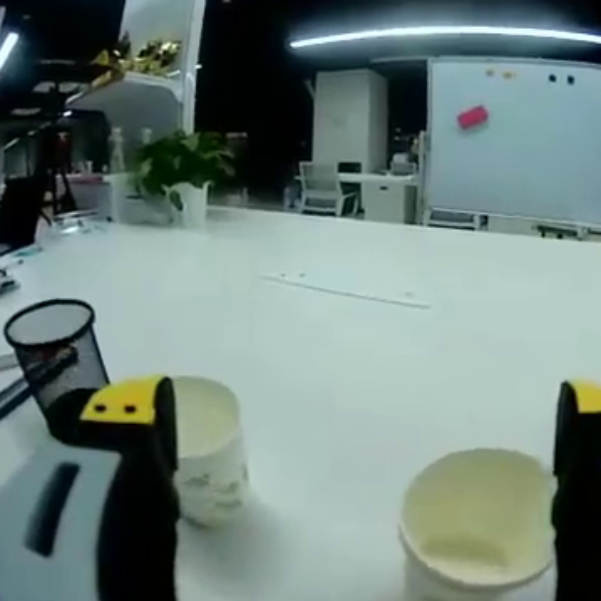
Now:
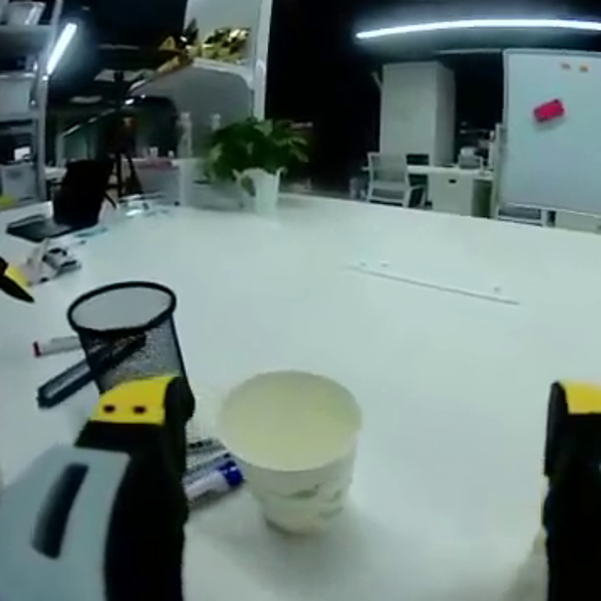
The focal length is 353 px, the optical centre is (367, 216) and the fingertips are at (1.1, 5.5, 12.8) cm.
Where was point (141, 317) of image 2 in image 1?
[65, 332]
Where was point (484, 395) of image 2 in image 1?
[391, 397]
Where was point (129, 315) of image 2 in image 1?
[55, 330]
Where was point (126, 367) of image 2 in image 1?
[64, 380]
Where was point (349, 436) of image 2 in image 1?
[228, 429]
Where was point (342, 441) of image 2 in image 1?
[222, 433]
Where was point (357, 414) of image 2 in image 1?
[235, 411]
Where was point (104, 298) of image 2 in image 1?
[34, 316]
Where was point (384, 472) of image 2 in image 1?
[289, 471]
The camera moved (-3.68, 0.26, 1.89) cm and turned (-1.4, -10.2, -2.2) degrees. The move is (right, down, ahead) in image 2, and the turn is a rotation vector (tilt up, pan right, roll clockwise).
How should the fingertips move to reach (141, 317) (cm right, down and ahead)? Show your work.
Same point in image 1: (65, 332)
Lens distortion: too large to triangulate
Depth by eye ~ 23.8 cm
Right of the camera ~ -18.6 cm
Down from the camera ~ 8.3 cm
From the fingertips = (right, down, depth) - fingertips = (-18.6, 8.3, 23.8) - (1.1, 5.5, 12.8) = (-19.7, 2.8, 11.0) cm
Is that point where the fingertips would close? no
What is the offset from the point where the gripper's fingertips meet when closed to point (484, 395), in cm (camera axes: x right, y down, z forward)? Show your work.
Same point in image 1: (391, 397)
Lens distortion: too large to triangulate
Depth by eye ~ 27.0 cm
Right of the camera ~ 10.3 cm
Down from the camera ~ 15.8 cm
From the fingertips = (right, down, depth) - fingertips = (10.3, 15.8, 27.0) - (1.1, 5.5, 12.8) = (9.2, 10.3, 14.2) cm
Is that point where the fingertips would close? no
